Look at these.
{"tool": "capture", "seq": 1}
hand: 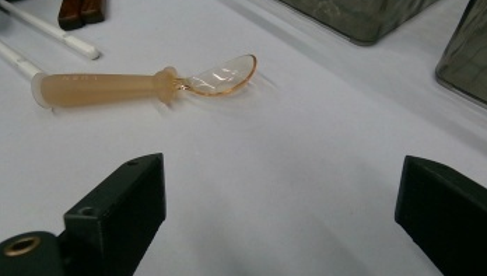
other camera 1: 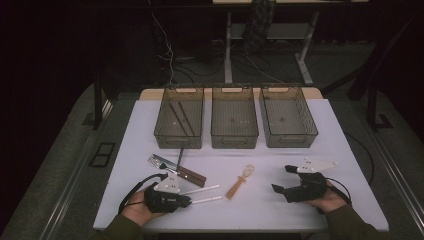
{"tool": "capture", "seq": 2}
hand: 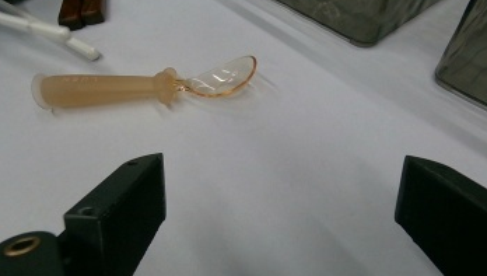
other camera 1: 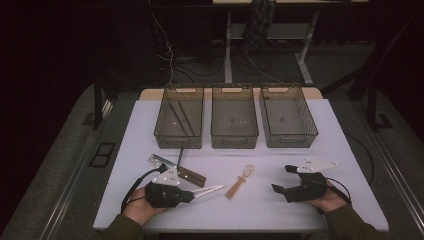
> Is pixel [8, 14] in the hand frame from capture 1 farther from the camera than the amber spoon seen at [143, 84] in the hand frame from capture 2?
yes
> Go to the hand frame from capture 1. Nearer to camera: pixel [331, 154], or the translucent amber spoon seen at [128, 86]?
pixel [331, 154]
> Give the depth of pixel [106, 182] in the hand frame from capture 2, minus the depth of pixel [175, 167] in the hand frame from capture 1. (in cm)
-8.0 cm
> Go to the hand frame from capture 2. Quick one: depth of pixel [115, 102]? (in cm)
approx. 18.7 cm
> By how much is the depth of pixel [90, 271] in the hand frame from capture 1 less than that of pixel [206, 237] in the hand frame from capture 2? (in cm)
6.8 cm
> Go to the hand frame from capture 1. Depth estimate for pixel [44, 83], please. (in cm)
approx. 17.7 cm
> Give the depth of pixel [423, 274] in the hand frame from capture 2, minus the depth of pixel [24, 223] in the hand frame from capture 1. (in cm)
-2.9 cm
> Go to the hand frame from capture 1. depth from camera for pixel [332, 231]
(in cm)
approx. 12.7 cm
